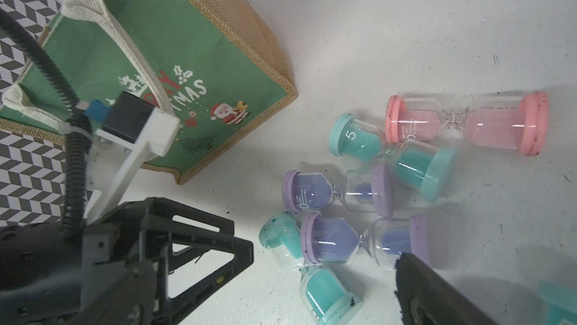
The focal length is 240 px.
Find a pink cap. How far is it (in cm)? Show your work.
Pixel: (535, 101)
Opposite edges: (532, 155), (534, 92)
Span in the image = √((534 − 532)² + (155 − 92)²) = 63 px
Real span ≈ 4.2 cm
Depth = focal length × real span ÷ span in the image = 240 × 4.2 ÷ 63 = 16.0 cm
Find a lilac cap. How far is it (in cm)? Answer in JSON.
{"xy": [381, 181], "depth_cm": 20.1}
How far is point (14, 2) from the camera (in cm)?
54.4
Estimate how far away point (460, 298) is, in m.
0.07
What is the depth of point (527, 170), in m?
0.18
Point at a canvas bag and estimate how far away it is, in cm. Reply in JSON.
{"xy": [208, 46], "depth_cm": 25.6}
